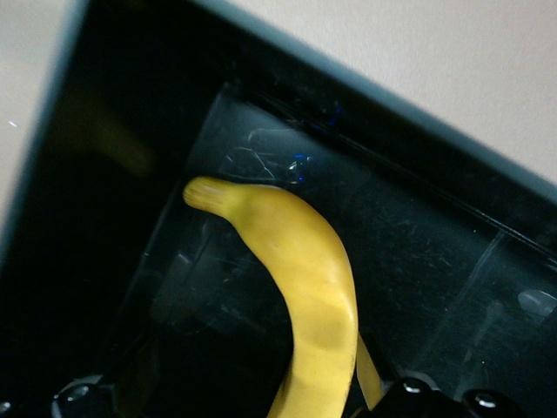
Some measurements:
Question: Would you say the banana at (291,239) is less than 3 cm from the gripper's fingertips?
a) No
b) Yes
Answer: a

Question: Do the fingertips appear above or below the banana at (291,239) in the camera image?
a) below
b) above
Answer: a

